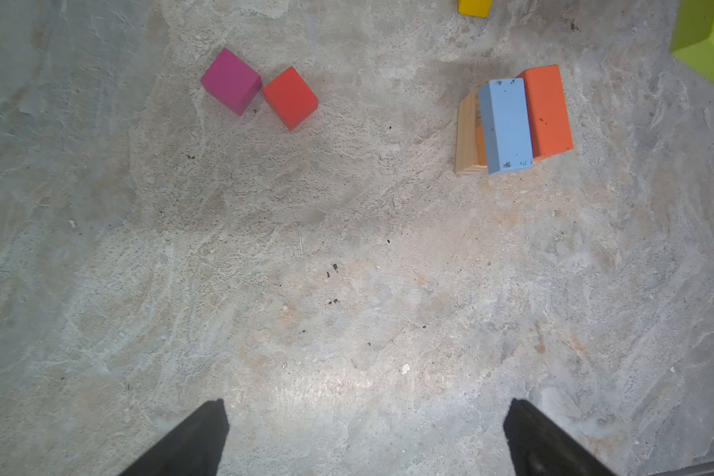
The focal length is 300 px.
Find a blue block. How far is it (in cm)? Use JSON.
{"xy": [505, 124], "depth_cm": 21.6}
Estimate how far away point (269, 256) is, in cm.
23.9
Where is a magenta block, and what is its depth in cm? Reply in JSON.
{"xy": [230, 79], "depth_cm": 21.8}
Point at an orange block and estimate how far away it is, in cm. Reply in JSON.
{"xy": [544, 85], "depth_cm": 22.3}
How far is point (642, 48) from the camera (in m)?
0.32
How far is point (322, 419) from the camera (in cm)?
24.7
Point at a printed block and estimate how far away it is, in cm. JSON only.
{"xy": [290, 96], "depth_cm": 22.7}
